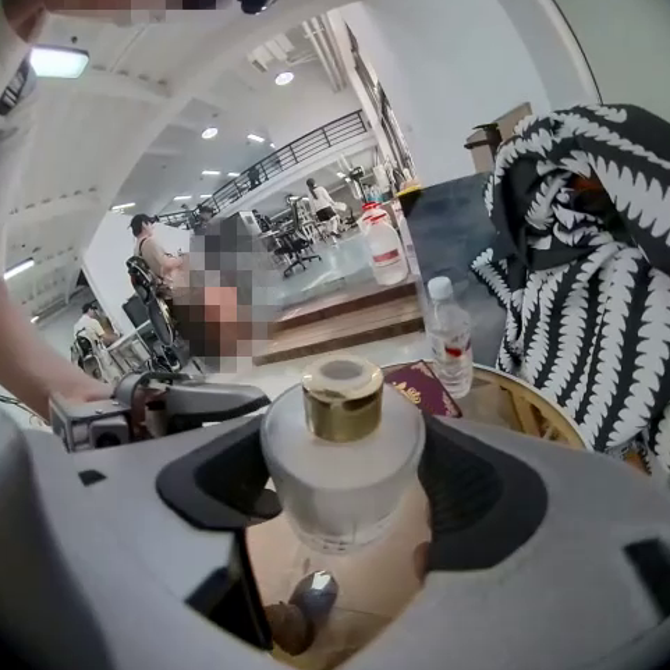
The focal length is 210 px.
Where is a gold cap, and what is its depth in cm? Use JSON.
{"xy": [341, 386], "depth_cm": 6.5}
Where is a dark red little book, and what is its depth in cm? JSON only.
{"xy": [415, 380], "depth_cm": 38.4}
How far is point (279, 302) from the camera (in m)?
2.41
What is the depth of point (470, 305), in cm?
64.4
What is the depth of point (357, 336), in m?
1.46
